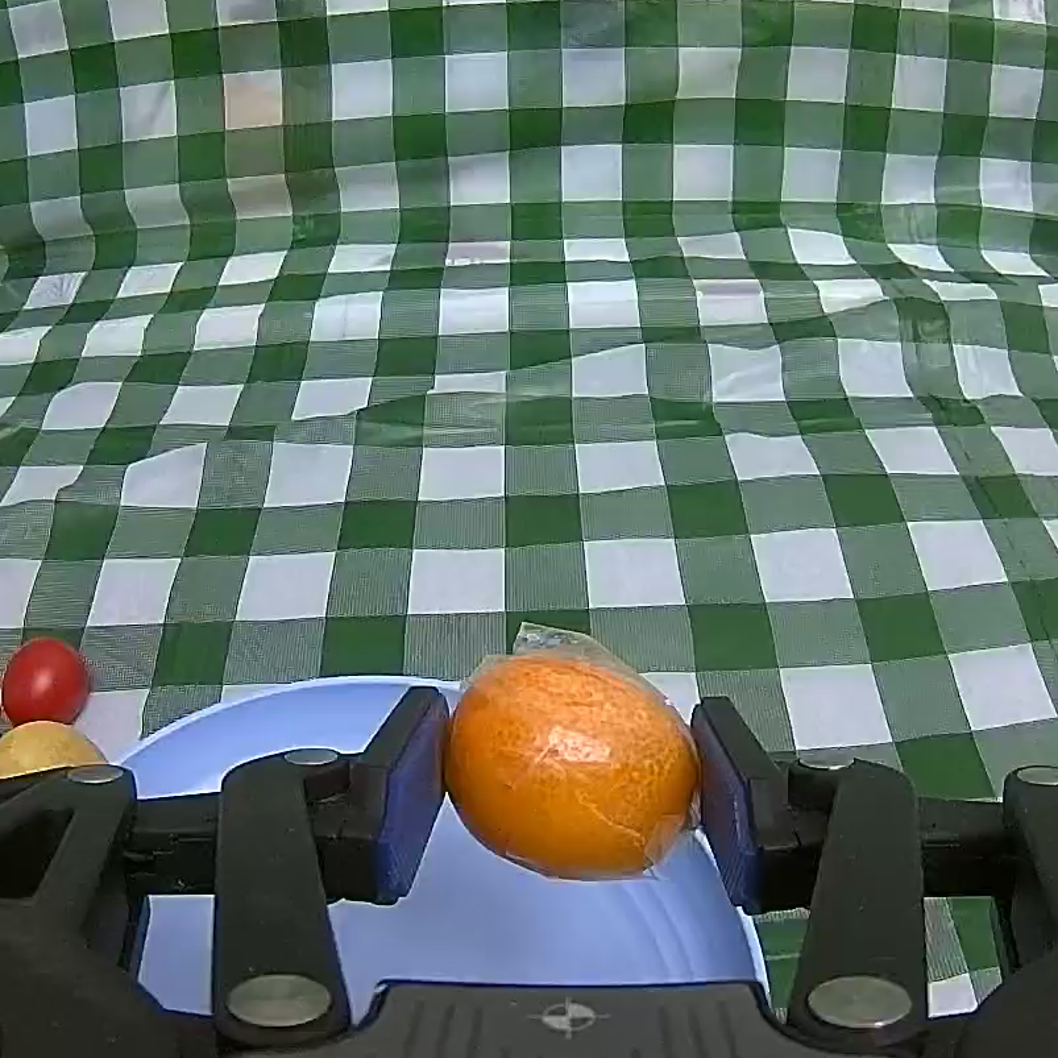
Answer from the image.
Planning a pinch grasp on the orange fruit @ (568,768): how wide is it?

about 0.034 meters

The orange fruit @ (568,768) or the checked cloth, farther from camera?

the checked cloth

